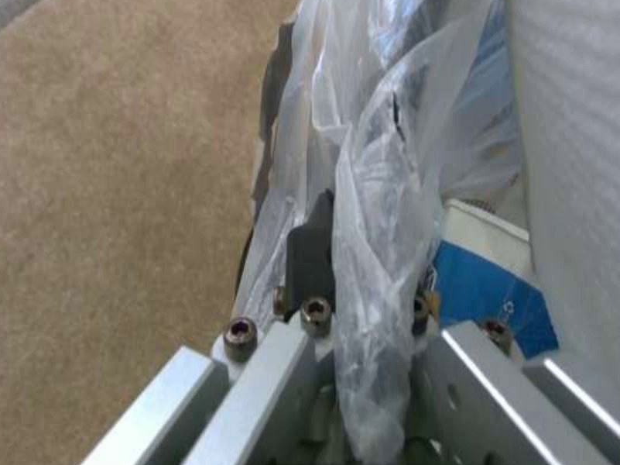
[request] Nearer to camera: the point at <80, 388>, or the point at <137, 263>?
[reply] The point at <80, 388>.
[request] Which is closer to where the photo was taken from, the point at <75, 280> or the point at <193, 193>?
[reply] The point at <75, 280>.
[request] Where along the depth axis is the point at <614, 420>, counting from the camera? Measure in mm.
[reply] 67 mm.
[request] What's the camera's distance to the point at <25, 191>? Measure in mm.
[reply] 380 mm.
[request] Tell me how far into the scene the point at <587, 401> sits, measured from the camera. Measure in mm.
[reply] 71 mm.
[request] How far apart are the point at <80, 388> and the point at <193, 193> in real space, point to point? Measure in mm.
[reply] 186 mm.
